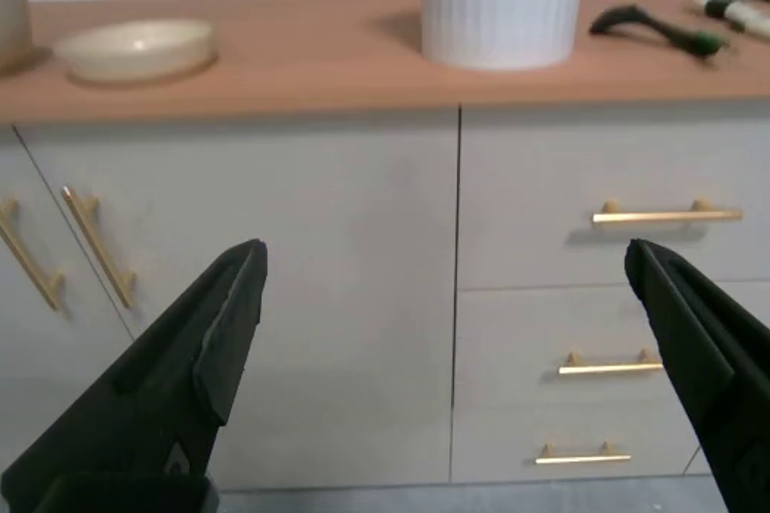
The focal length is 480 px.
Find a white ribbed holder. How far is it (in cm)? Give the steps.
Position in the image: (482, 34)
Edges: (423, 35), (573, 35)
Span in the image = 573 - 423 = 150 px
True span: about 11.3 cm
Distance from the camera = focal length * true span / span in the image = 480 * 11.3 / 150 = 36.2 cm
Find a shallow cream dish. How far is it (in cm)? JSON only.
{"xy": [110, 61], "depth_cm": 33.7}
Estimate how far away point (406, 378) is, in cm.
54.2
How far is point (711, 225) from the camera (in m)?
0.424
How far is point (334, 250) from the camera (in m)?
0.431
